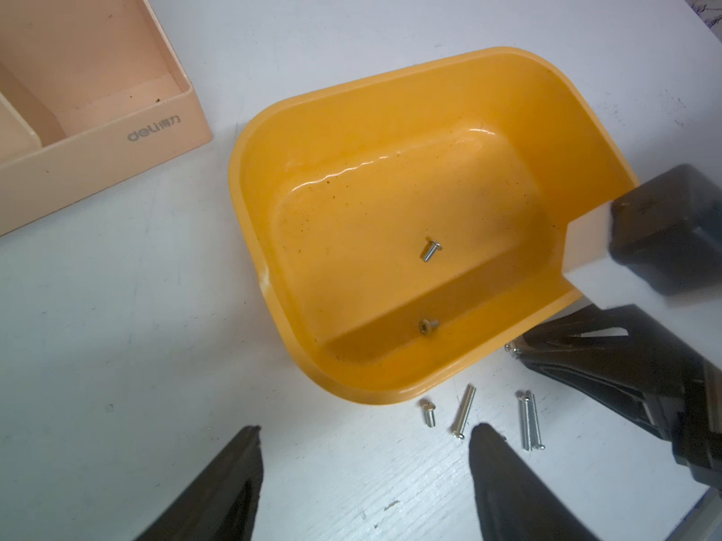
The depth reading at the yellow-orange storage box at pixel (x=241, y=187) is 6.2 inches.
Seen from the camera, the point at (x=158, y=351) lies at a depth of 7.4 inches.
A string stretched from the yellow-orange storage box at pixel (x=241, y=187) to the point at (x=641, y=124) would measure 16.1 inches.
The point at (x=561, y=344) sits 7.8 inches from the camera.
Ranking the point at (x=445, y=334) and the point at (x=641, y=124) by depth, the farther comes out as the point at (x=641, y=124).
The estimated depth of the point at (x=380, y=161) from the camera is 9.6 inches.
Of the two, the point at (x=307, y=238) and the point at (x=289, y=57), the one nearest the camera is the point at (x=307, y=238).
